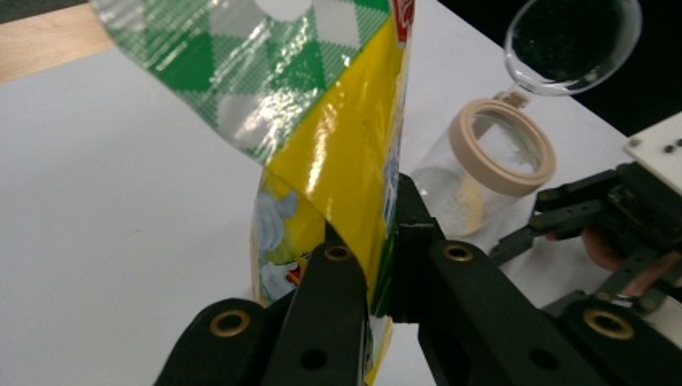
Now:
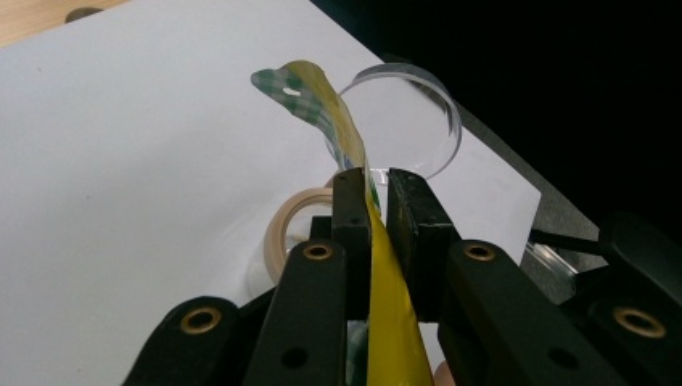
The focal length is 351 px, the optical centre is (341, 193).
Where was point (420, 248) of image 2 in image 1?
on the gripper
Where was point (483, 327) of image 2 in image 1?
on the gripper
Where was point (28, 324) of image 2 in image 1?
[252, 198]
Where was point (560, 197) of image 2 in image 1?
hidden
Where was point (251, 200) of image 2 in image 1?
[401, 135]
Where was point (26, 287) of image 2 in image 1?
[248, 173]
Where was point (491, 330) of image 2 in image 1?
on the gripper
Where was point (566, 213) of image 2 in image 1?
hidden
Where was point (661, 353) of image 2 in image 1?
on the gripper
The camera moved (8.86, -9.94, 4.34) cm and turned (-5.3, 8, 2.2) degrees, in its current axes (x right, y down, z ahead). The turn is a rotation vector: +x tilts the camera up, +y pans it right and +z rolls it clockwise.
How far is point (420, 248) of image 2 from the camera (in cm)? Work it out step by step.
In image 1: it moves with the camera, so can't triangulate
Depth ≈ 8.0 cm
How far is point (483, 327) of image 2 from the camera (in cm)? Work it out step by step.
In image 1: it moves with the camera, so can't triangulate
Depth ≈ 5.8 cm
